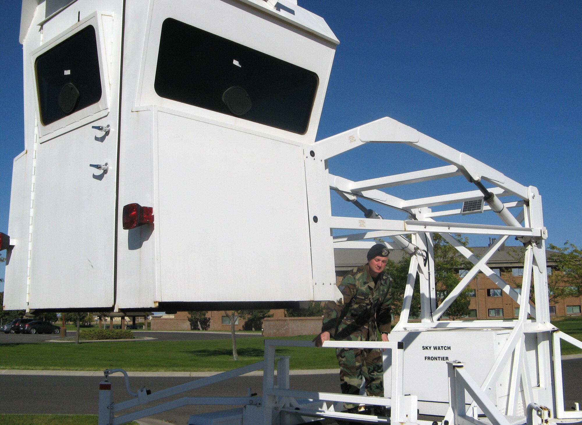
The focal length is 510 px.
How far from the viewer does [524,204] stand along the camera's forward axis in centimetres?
609

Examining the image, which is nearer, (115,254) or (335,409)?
(115,254)

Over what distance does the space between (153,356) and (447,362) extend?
1697 cm

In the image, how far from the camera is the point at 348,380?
4.80 meters

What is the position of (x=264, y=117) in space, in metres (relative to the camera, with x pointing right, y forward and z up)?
(-0.20, 4.00, 0.74)

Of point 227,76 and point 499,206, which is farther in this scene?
point 499,206

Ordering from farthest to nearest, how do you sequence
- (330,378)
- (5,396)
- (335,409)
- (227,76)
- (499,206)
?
(330,378) → (5,396) → (499,206) → (335,409) → (227,76)

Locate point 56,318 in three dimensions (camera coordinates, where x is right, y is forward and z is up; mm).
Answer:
(-19345, 42344, -8720)

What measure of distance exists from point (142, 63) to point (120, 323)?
1998 inches

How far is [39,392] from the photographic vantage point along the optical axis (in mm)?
10500

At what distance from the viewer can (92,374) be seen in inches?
545

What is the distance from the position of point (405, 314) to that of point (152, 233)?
163 inches

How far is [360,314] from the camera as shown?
16.5 ft

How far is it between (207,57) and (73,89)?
1.09 meters

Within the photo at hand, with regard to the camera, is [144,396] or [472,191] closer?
[144,396]

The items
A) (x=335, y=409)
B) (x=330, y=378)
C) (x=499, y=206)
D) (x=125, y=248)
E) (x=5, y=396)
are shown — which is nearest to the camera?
(x=125, y=248)

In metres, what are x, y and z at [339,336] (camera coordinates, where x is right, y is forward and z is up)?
(0.47, 4.95, -1.19)

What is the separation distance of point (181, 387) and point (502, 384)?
289 cm

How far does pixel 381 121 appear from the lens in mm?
4676

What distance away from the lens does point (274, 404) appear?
387cm

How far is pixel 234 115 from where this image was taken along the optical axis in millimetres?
3820

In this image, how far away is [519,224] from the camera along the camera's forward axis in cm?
611

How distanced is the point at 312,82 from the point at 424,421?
282 cm
